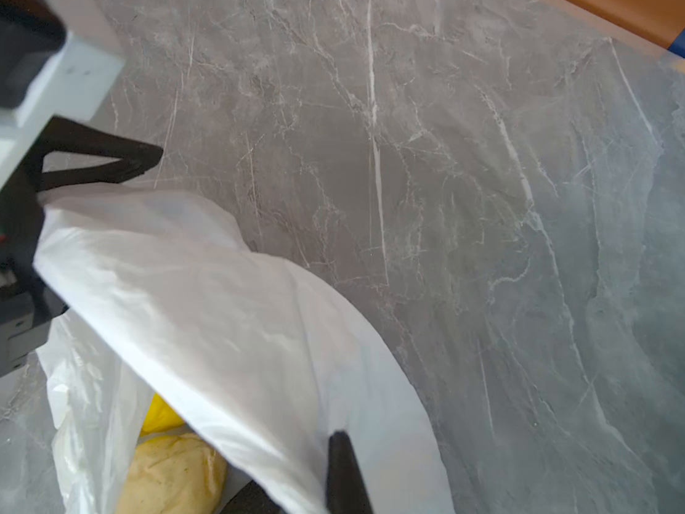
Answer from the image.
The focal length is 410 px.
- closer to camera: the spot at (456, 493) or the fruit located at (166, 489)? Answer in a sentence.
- Checking the spot at (456, 493) against the fruit located at (166, 489), the one with less depth is the fruit located at (166, 489).
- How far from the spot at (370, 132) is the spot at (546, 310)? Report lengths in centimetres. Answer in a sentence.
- The 3D distance between the spot at (546, 310) and the spot at (370, 132) comes to 21.3 centimeters.
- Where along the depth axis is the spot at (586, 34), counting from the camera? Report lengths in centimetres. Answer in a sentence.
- The range from the camera to the spot at (586, 34) is 41.0 centimeters.
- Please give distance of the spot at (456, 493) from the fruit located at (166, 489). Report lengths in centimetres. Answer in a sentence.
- Going straight from the spot at (456, 493) to the fruit located at (166, 489) covers 19.6 centimeters.
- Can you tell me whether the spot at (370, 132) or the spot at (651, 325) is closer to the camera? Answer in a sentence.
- Out of the spot at (370, 132) and the spot at (651, 325), closest to the camera is the spot at (651, 325).
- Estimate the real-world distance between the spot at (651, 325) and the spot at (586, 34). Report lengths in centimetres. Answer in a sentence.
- The spot at (651, 325) and the spot at (586, 34) are 27.1 centimeters apart.
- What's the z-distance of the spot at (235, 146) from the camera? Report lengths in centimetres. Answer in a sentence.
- The range from the camera to the spot at (235, 146) is 40.8 centimeters.
